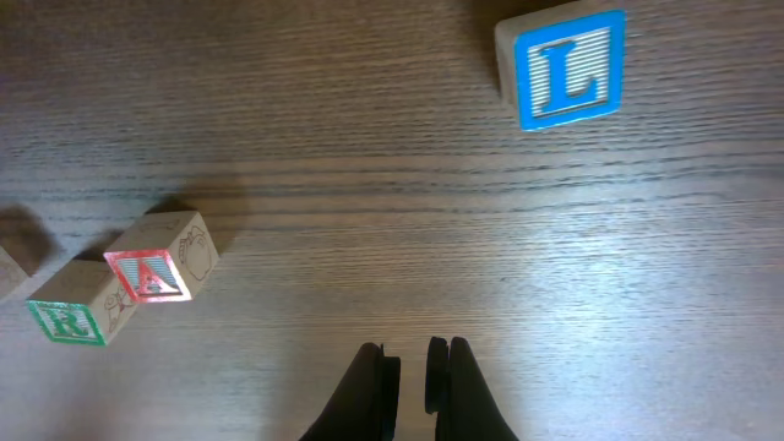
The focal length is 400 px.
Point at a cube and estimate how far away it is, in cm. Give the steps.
Location: (82, 306)
Edge pixels: (55, 276), (112, 340)
Span in pixels = √((112 - 55)² + (340 - 276)²) = 86 px
Physical span ≈ 4.3 cm
Depth = focal length × physical span / span in pixels = 400 × 4.3 / 86 = 20.0 cm
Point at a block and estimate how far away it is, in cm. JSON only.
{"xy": [559, 43], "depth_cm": 11.5}
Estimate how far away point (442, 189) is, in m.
0.178
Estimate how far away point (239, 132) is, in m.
0.169
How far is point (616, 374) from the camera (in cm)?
24.0
